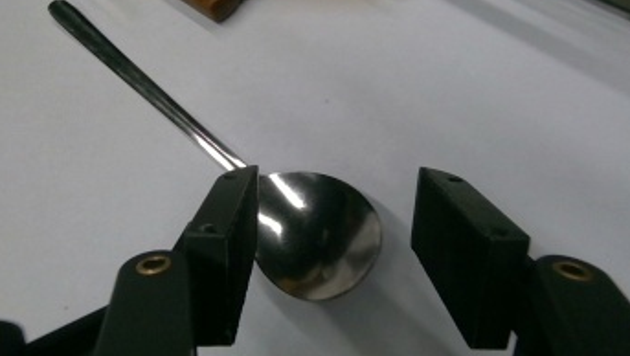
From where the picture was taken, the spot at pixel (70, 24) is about 171 mm away.
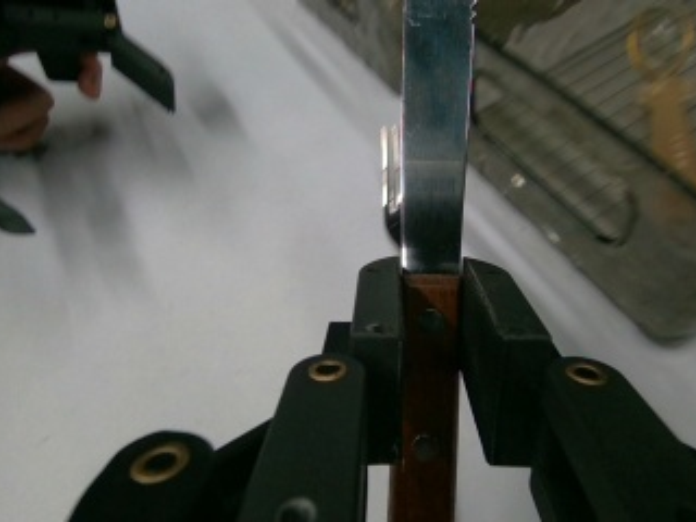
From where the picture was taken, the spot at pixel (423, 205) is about 90 mm away.
